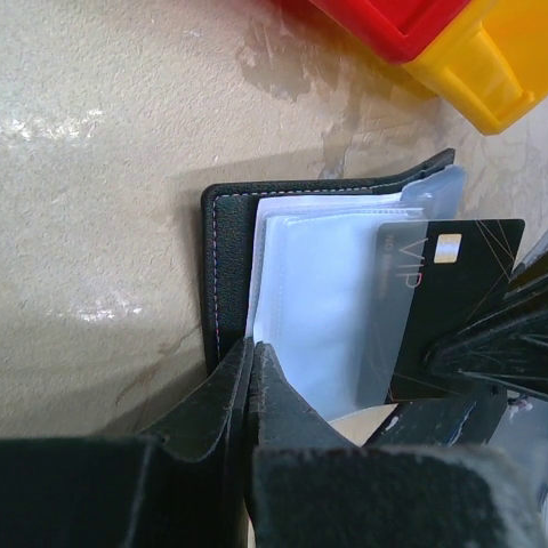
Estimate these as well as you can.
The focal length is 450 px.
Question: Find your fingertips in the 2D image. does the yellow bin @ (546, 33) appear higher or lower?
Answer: higher

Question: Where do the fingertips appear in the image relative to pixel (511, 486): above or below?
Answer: above

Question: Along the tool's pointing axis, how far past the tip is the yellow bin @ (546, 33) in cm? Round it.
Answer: approx. 17 cm

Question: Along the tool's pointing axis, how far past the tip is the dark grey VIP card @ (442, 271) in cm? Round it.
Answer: approx. 3 cm

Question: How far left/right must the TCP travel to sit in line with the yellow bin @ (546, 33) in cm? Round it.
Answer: 15 cm to the right

